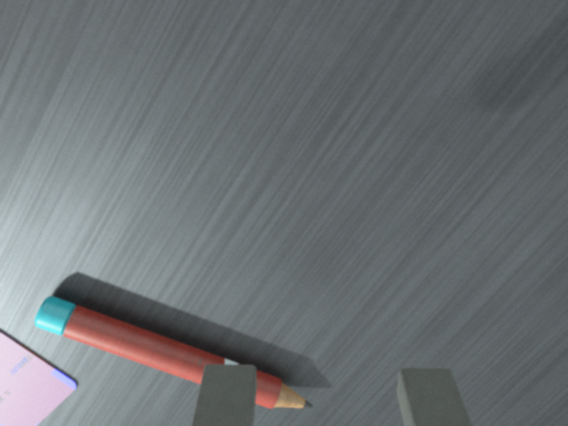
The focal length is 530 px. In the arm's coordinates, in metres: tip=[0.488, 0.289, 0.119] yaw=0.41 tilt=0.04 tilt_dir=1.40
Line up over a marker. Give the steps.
Marker: pixel (151, 349)
Spot straight below the gripper: (314, 266)
Gap right in the image: about -0.058 m
Gap up in the image: about -0.028 m
Image right, in the arm's axes = (cos(yaw), sin(yaw)) = (cos(0.41), sin(0.41)) = (0.917, 0.399)
Image up, in the arm's axes = (-sin(yaw), cos(yaw)) = (-0.399, 0.917)
Move = gap right * image right + gap up * image up = -0.058 * (0.917, 0.399) + (-0.028) * (-0.399, 0.917) = (-0.042, -0.049) m
Goal = tip + move = (0.488, 0.289) + (-0.042, -0.049) = (0.446, 0.240) m
Distance to move = sqrt((-0.042)^2 + (-0.049)^2) = 0.065 m
Lined up before moving (within 0.02 m)? 0.065 >= 0.02, so no
